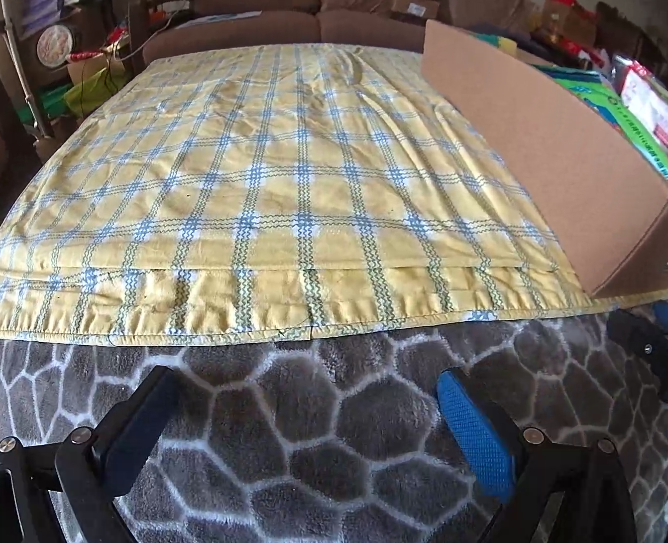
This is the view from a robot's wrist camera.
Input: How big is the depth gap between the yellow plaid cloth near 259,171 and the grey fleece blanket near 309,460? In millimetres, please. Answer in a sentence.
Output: Depth difference is 89 mm.
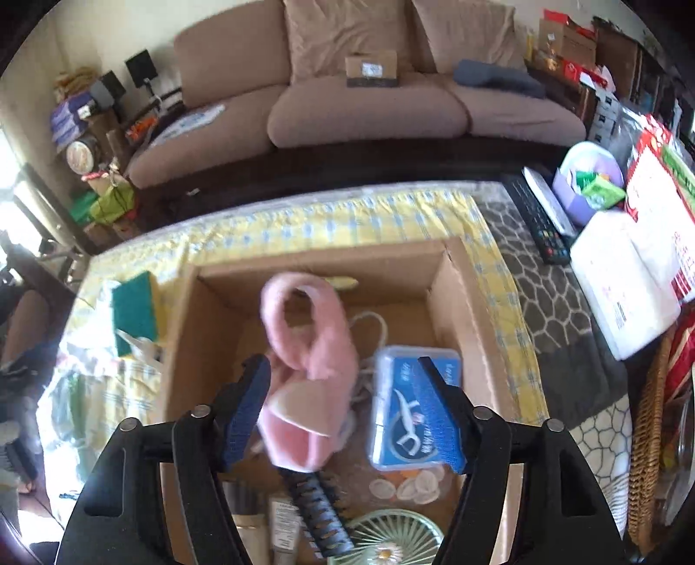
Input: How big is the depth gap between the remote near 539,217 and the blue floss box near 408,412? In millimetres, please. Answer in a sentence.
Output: Depth difference is 136 mm.
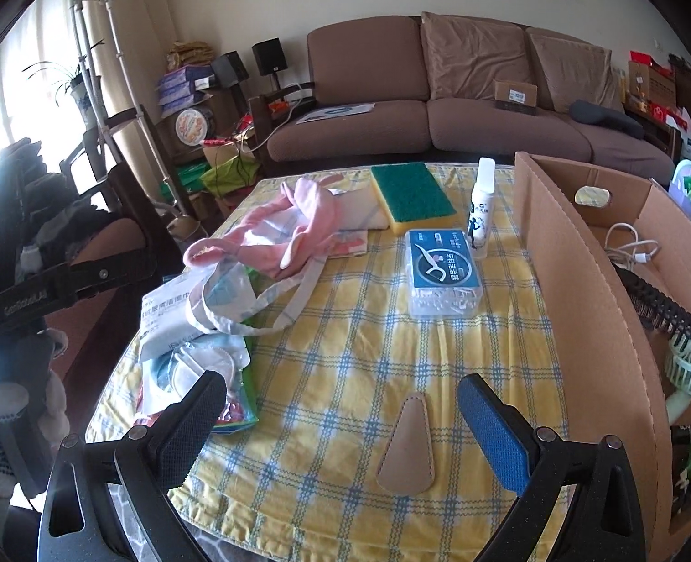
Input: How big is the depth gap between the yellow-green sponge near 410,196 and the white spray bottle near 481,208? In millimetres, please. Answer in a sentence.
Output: Depth difference is 64 mm.
